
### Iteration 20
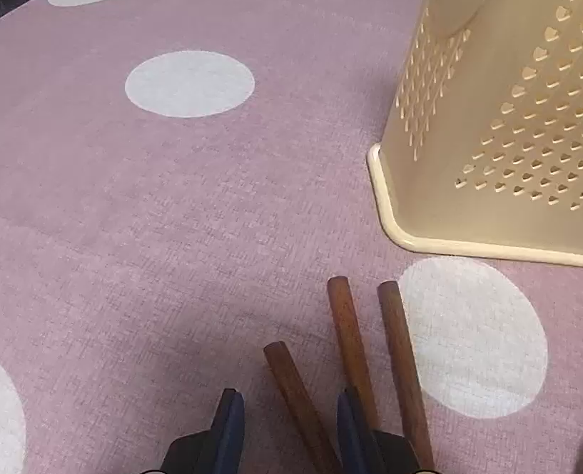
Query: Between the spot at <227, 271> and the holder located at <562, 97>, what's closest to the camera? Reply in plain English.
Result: The holder located at <562, 97>, by the look of it.
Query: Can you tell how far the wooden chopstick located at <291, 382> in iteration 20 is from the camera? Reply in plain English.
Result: Depth: 130 mm.
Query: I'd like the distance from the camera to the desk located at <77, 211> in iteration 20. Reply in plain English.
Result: About 161 mm from the camera.

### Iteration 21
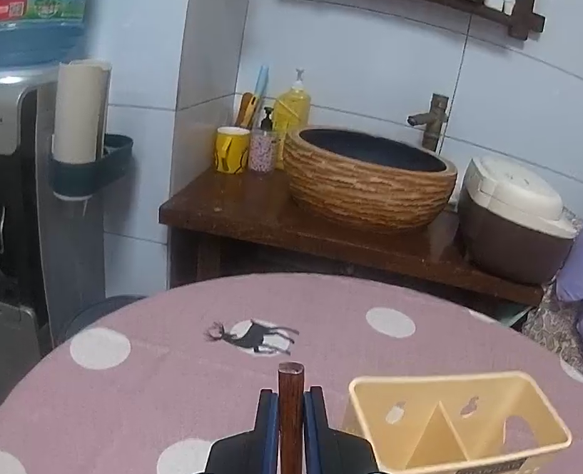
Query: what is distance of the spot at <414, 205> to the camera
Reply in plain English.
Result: Close to 822 mm.

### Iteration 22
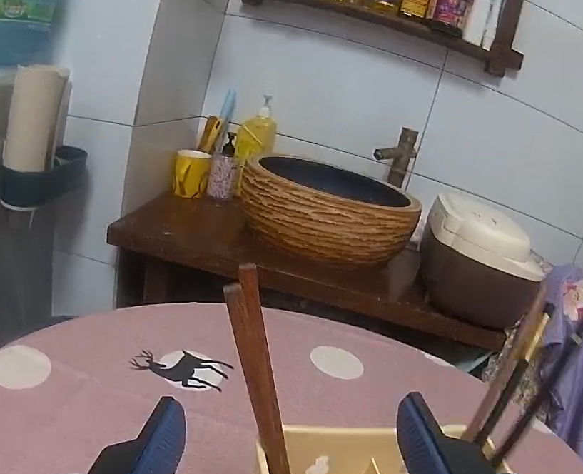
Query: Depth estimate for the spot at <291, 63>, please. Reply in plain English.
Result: About 1097 mm from the camera.
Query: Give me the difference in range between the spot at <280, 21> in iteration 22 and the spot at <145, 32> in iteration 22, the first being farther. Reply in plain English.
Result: Estimated 342 mm.
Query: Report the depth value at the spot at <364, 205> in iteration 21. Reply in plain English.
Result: It's about 819 mm away.
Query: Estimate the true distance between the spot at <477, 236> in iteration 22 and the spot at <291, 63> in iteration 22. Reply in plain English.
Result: 682 mm
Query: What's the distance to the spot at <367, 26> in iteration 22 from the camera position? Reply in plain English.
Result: Roughly 1046 mm from the viewpoint.
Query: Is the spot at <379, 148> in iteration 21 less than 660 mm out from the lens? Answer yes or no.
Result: No
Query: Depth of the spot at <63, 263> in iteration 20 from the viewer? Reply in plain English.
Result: The camera is 146 mm from the spot at <63, 263> in iteration 20.
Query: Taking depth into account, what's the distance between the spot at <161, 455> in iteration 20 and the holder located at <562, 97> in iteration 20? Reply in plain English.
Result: The distance is about 160 mm.
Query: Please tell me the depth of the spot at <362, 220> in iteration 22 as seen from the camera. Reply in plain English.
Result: It's roughly 767 mm from the lens.
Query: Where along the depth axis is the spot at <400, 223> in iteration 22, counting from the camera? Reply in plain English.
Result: Depth: 811 mm.
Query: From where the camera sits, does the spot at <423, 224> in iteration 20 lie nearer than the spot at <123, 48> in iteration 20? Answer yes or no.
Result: Yes
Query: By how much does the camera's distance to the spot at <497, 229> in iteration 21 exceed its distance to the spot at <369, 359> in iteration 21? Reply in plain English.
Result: Roughly 233 mm.
